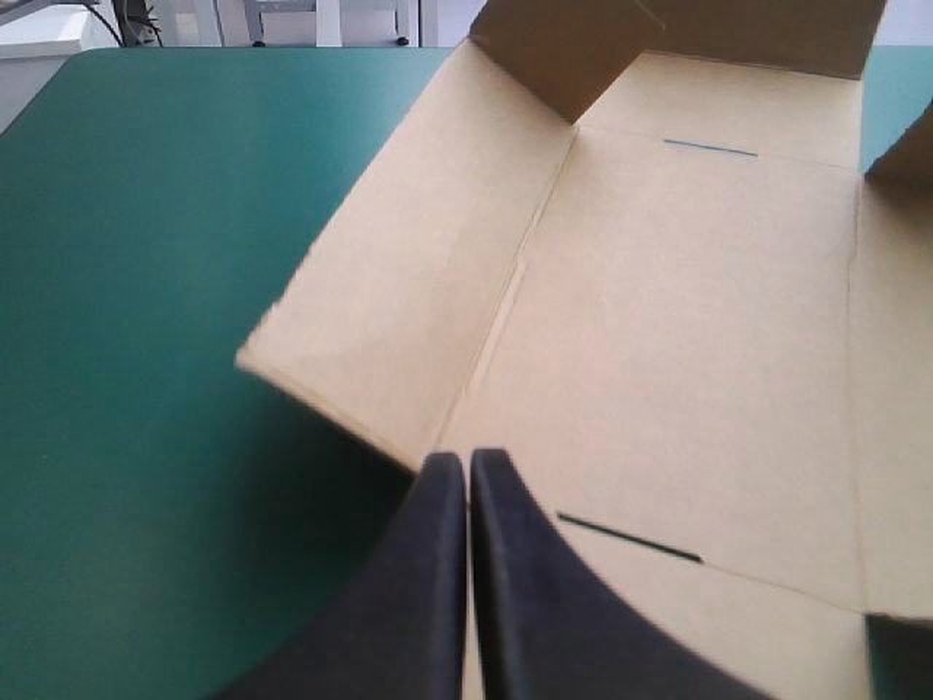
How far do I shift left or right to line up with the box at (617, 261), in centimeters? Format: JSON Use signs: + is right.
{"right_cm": 8.1}

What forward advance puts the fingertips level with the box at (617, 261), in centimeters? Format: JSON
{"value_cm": 25.4}

